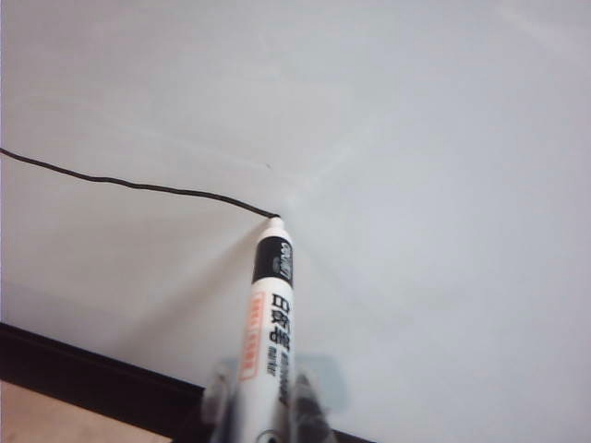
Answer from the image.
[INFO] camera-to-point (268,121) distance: 0.166 m
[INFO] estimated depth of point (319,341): 0.225 m
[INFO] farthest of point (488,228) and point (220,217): point (220,217)
